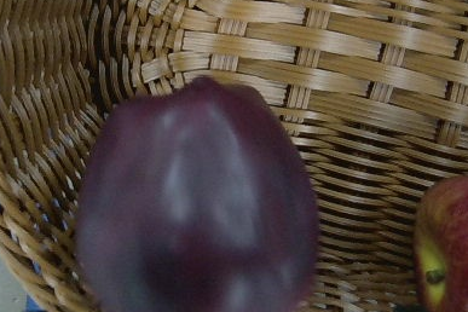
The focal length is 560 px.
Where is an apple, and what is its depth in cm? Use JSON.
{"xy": [196, 226], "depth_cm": 17.0}
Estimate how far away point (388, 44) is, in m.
0.229
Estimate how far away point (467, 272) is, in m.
0.192
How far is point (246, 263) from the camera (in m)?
0.173
